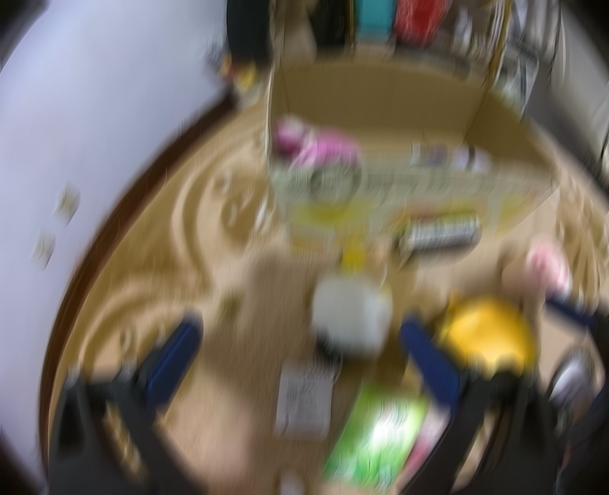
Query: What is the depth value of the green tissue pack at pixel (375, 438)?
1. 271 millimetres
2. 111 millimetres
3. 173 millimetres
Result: 2.
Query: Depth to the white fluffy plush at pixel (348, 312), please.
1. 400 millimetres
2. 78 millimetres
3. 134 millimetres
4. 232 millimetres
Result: 3.
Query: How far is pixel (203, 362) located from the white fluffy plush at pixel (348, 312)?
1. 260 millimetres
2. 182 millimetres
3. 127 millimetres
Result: 3.
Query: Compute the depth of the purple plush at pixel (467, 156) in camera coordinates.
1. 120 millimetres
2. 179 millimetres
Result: 2.
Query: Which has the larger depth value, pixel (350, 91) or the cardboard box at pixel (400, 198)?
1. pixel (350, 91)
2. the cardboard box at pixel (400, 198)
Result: 1.
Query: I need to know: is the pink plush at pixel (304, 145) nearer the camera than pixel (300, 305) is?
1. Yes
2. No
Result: 1.
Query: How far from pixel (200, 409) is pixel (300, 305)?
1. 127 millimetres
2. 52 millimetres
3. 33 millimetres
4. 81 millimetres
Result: 1.
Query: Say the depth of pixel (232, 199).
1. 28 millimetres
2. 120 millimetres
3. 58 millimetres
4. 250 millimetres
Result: 4.
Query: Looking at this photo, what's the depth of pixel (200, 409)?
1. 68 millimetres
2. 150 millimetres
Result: 2.
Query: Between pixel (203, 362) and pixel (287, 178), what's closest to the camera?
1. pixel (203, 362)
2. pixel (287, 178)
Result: 2.
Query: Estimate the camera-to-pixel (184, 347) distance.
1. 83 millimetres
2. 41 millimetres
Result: 1.
